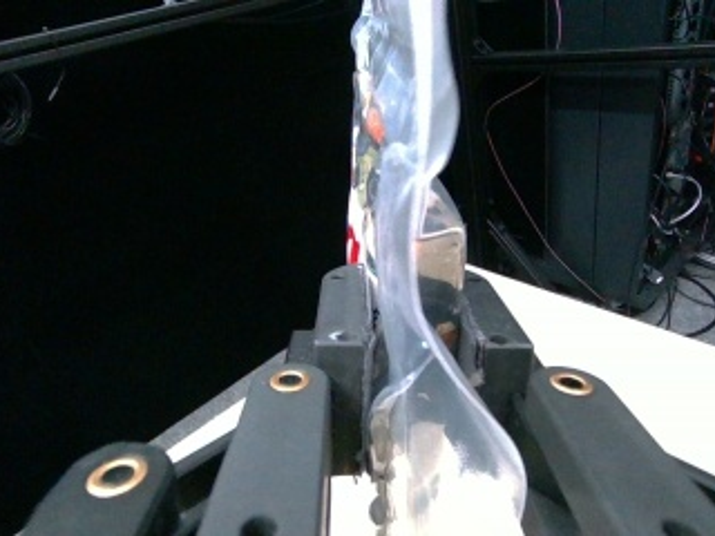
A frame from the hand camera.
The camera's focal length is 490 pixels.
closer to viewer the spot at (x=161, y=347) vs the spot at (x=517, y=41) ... The spot at (x=161, y=347)
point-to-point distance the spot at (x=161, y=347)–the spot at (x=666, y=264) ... 136.7 centimetres
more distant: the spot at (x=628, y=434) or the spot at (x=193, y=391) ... The spot at (x=193, y=391)
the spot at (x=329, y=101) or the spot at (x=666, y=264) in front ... The spot at (x=329, y=101)
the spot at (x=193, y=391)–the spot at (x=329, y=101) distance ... 72.5 centimetres
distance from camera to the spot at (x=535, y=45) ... 115.7 centimetres
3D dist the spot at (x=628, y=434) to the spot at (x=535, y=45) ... 128.7 centimetres
